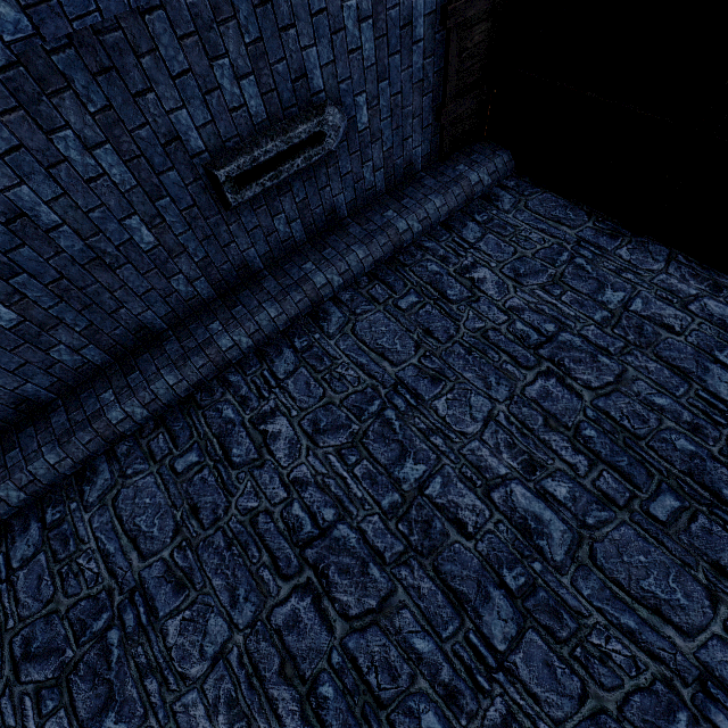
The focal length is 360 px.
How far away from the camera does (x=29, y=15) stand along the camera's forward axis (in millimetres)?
2008

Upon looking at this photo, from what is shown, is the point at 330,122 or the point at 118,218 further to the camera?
the point at 330,122

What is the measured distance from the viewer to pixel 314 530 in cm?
370

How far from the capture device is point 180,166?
3.67m

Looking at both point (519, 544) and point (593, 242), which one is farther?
point (593, 242)

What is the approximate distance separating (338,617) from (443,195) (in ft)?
18.2

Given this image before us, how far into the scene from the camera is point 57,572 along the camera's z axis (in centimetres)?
379

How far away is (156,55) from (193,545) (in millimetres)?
4508

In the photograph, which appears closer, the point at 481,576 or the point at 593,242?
the point at 481,576

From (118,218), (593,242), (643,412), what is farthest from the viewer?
(593,242)

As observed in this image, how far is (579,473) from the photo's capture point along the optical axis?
12.0ft

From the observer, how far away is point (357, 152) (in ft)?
16.0

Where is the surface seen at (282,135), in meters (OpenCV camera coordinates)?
(-0.90, -2.52, 4.03)

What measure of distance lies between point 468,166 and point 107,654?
750 cm

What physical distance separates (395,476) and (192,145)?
3.94m

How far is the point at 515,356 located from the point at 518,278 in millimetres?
1269

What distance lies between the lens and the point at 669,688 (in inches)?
111

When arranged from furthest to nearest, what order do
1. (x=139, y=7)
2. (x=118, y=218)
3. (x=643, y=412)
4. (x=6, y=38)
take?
(x=643, y=412) > (x=118, y=218) > (x=139, y=7) > (x=6, y=38)

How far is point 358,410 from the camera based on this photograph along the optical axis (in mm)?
4301

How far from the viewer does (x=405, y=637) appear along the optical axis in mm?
3178

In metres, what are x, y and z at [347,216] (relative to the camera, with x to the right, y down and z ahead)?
(-0.25, -2.23, 5.52)

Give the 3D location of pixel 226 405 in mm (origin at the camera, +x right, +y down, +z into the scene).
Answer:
(-1711, 518, 4543)

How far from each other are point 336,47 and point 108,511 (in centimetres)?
562
